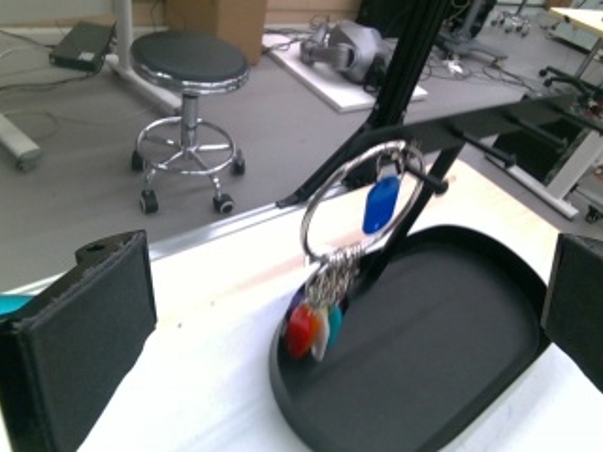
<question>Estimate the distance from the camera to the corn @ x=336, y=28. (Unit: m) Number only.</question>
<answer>Not in this picture.</answer>
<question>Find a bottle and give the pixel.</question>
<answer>Not in frame.</answer>
